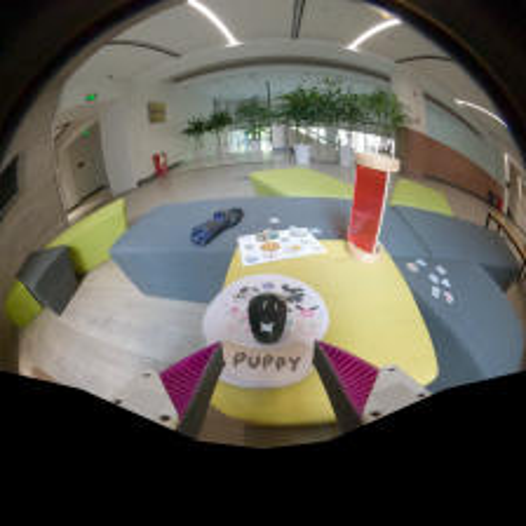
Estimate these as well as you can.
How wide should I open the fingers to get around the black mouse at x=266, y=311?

55 mm

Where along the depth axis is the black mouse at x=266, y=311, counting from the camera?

312 mm

